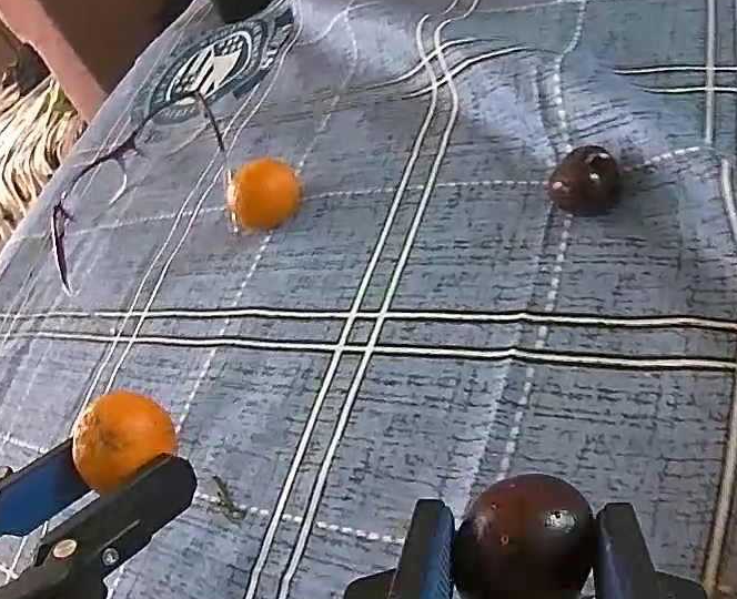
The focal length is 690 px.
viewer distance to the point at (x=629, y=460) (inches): 7.6
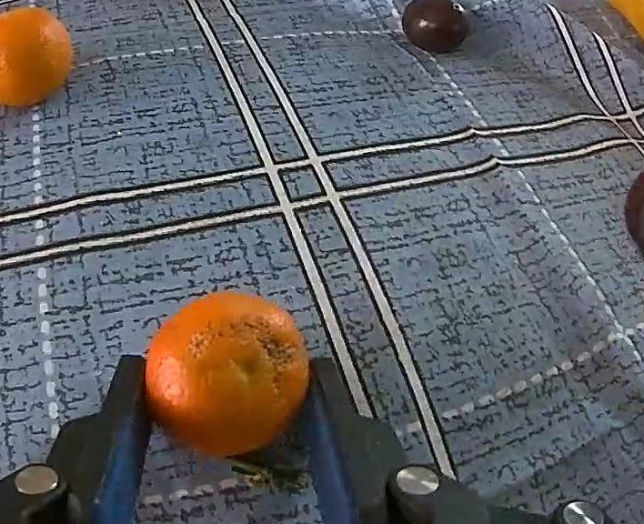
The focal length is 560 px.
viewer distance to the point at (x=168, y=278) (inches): 5.6
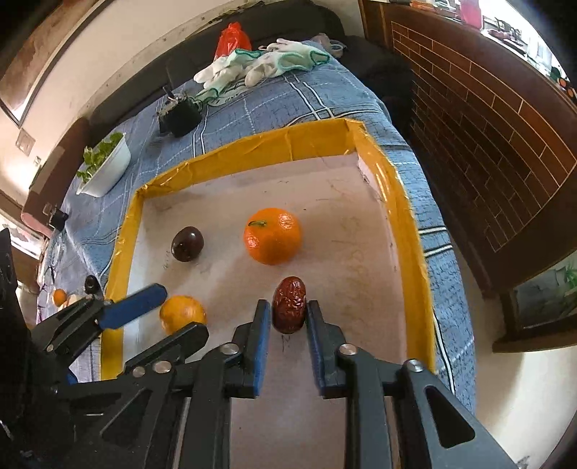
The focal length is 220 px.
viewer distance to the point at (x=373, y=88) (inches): 28.8
